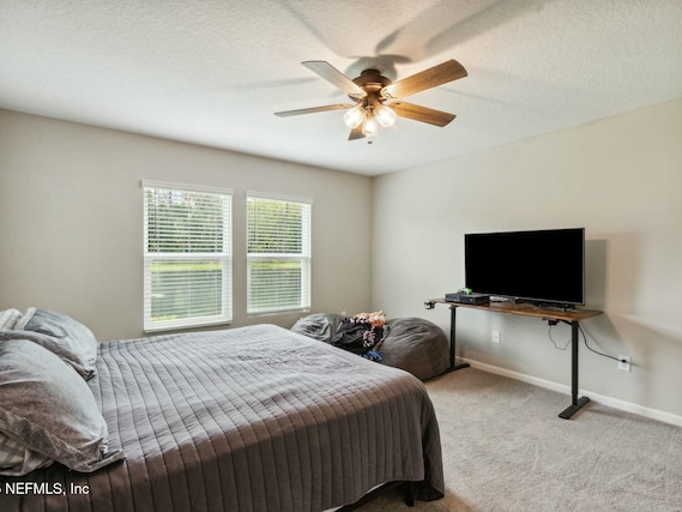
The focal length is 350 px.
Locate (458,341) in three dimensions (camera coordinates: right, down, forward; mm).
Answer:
(1400, 1013, 4205)

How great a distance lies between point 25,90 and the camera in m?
2.55

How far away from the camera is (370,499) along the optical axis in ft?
5.71

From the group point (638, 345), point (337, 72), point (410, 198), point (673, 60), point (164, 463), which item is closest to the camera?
point (164, 463)

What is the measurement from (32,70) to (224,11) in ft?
5.00

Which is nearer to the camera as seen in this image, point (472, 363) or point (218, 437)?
point (218, 437)

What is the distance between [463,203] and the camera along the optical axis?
4127 mm

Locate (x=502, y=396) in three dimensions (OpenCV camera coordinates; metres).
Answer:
(1.47, 1.28, 3.21)

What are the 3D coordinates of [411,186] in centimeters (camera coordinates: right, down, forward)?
(95, -93, 472)

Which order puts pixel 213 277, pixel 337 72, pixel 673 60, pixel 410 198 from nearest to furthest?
pixel 337 72 → pixel 673 60 → pixel 213 277 → pixel 410 198

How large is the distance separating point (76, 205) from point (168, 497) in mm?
3046

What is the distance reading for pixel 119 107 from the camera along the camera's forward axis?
9.25ft

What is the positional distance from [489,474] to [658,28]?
258 centimetres

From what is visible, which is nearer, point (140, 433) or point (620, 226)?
point (140, 433)

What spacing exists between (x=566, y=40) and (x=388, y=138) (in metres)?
1.80

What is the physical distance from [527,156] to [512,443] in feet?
8.68

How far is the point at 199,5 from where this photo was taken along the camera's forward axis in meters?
1.68

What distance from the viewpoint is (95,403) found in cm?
142

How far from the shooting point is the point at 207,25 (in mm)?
1825

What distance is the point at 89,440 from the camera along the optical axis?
1153mm

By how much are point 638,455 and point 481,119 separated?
267 cm

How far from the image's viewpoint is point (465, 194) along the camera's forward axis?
162 inches

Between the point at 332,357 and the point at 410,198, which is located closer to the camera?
the point at 332,357
